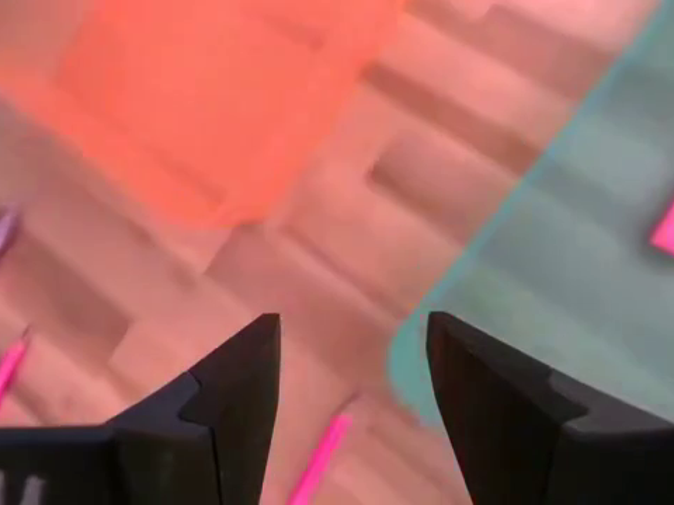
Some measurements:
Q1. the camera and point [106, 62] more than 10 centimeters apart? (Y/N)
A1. Y.

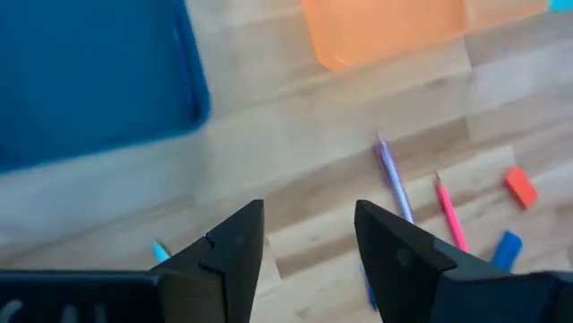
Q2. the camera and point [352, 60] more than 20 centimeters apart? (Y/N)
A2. Y.

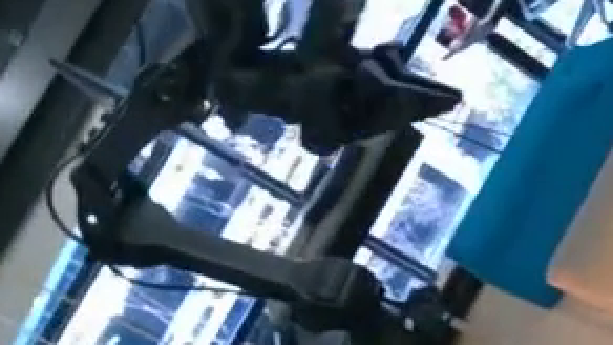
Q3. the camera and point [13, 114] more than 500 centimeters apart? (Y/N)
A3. N.

